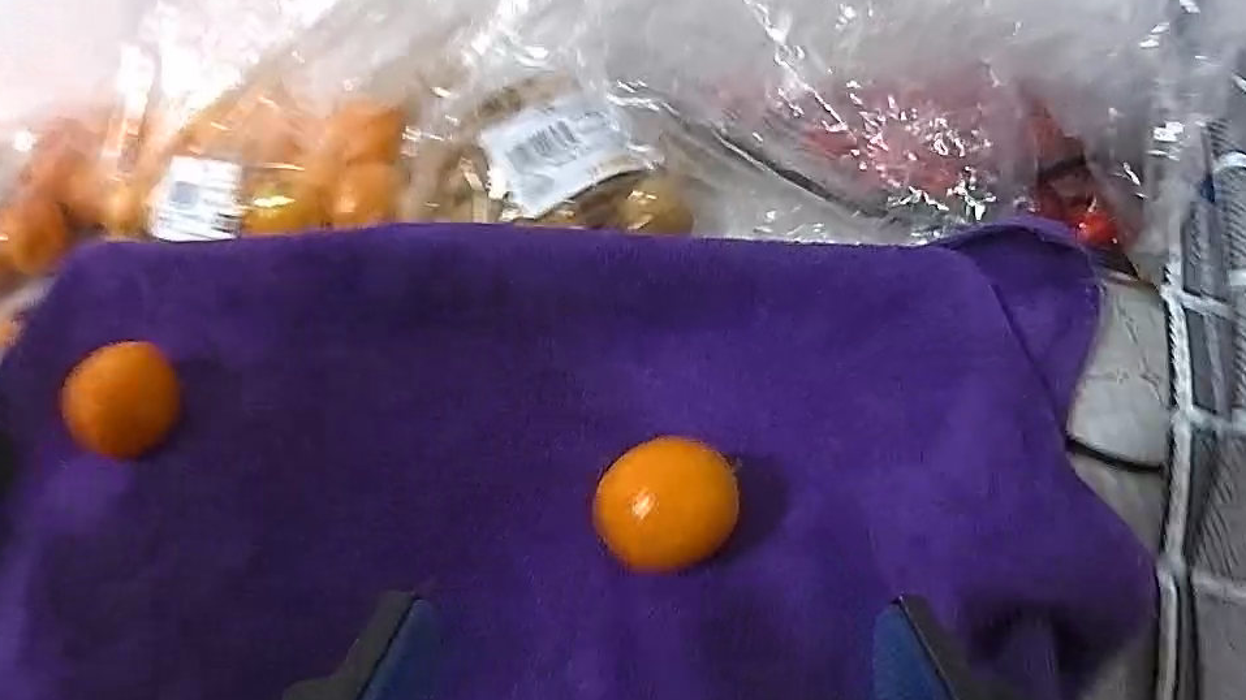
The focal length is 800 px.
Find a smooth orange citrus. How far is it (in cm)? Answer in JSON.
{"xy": [671, 498], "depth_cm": 18.0}
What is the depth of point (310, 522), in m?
0.211
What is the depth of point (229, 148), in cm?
29.2
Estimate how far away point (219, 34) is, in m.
0.291
